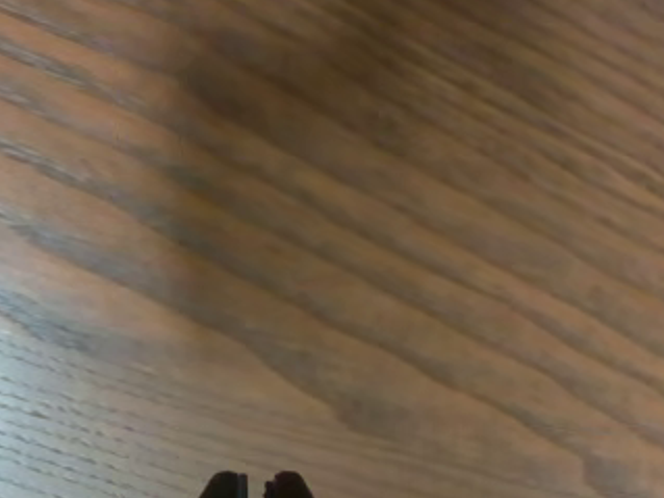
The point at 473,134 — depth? 7.2 inches.
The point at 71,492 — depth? 6.4 inches.
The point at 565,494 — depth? 8.2 inches.
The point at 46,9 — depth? 5.8 inches.
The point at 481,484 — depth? 7.8 inches.
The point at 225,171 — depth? 6.5 inches.
